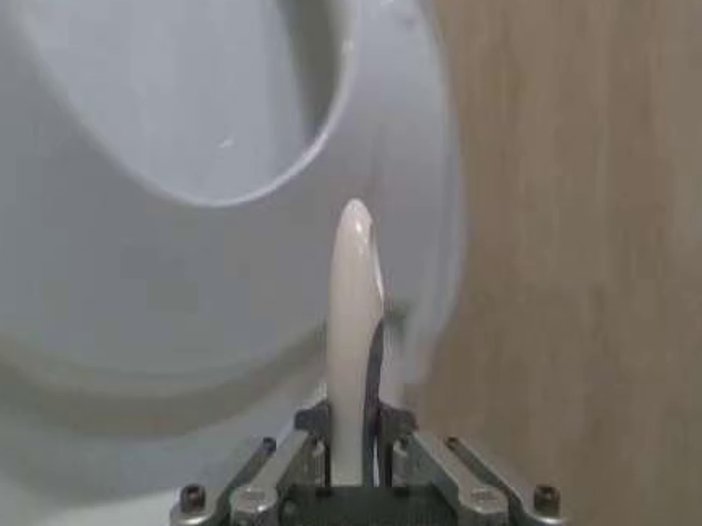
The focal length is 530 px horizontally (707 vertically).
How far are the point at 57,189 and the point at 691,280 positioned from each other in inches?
22.83

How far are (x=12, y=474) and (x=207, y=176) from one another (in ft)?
0.512

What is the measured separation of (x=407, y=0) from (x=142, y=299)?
246mm

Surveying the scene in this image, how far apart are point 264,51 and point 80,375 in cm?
21.2

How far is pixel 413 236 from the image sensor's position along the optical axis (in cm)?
31.8

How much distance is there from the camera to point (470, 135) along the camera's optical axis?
0.754m

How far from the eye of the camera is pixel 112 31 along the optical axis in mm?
301

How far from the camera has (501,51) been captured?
72.3 cm

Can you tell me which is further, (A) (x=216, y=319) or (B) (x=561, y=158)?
(B) (x=561, y=158)

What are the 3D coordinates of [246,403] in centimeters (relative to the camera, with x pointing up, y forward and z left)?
(-5.1, 25.5, 5.1)

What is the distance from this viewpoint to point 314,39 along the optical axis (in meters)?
0.352

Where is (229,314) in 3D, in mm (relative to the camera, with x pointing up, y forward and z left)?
(-17, 236, 55)

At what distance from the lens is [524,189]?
0.687m

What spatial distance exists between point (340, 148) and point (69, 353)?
0.491 ft

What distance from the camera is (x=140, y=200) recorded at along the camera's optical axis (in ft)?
0.683

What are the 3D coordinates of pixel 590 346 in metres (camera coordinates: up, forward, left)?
(-0.072, 0.617, -0.275)

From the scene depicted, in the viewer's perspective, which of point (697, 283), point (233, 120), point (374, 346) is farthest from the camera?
point (697, 283)

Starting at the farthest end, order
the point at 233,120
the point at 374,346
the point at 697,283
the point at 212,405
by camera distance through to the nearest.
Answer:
1. the point at 697,283
2. the point at 233,120
3. the point at 212,405
4. the point at 374,346

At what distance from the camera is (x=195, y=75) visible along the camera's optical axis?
12.94 inches

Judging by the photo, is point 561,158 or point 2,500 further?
point 561,158

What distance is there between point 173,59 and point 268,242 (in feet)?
0.446

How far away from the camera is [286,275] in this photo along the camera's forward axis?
25.1cm

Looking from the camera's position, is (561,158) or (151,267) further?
(561,158)
